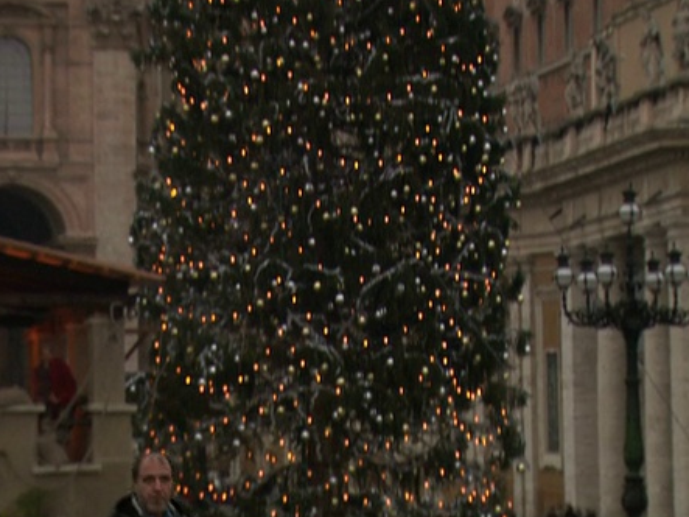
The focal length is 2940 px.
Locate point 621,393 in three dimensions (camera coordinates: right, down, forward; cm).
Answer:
(496, 241, 5272)

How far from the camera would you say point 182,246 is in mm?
31753

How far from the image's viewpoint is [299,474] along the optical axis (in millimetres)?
30944

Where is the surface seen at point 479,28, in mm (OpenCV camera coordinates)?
(1452, -2461, 31551)

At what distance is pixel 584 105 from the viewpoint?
57.3 metres

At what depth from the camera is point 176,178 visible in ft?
104

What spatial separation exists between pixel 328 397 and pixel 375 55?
3.64 meters

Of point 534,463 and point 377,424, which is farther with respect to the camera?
point 534,463

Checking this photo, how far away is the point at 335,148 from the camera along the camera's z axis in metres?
31.4

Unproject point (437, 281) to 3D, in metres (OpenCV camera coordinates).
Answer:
(0.99, 0.24, 31.13)

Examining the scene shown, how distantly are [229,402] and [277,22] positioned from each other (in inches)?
160

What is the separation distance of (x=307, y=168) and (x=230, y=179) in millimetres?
869

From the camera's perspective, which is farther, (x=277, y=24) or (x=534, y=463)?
(x=534, y=463)

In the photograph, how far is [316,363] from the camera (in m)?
30.8

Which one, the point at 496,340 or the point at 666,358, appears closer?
the point at 496,340

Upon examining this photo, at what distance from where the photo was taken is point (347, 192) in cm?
3097

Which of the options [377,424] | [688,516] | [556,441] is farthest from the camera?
[556,441]

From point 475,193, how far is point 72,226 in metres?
34.6

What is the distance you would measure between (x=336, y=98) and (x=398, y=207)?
133 centimetres

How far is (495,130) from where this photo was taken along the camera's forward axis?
1251 inches

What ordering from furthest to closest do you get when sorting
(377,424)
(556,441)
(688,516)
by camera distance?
(556,441) → (688,516) → (377,424)

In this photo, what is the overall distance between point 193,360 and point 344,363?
1640mm

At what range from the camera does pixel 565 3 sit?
62.2m
